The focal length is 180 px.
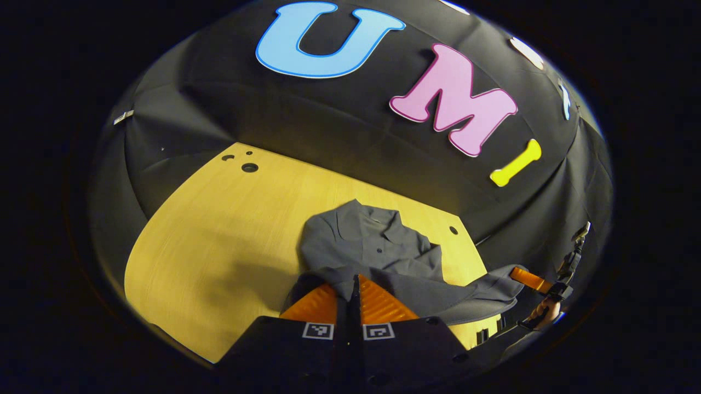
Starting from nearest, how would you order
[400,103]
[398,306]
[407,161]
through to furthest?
[398,306] → [400,103] → [407,161]

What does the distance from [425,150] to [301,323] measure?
1.854 ft

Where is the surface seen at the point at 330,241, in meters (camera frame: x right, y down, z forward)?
(-0.046, 0.109, 0.402)

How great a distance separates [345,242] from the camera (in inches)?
16.54

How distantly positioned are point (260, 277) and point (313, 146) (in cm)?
44.9

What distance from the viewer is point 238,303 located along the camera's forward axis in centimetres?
20.6

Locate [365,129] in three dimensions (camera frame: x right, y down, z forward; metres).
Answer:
(0.044, -0.231, 0.461)

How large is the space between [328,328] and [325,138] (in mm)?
527

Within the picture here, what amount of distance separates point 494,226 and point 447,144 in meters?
0.743

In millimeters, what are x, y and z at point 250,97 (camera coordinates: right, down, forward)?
(-289, -338, 362)

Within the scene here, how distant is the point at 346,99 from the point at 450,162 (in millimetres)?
408

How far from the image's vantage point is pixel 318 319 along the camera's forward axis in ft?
0.240

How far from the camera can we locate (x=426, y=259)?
0.463 metres

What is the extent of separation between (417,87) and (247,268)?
0.597 metres

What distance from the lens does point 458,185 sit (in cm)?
59.8

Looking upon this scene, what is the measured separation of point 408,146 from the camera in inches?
19.41

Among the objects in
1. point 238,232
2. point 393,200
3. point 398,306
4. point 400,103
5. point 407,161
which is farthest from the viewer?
point 393,200

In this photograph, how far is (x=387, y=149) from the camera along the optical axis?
0.513 metres

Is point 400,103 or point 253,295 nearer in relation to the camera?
point 253,295

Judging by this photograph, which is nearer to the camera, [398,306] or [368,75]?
[398,306]

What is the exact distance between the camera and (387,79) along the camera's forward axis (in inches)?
12.91

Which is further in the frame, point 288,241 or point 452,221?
point 452,221

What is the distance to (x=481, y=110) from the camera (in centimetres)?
34.0
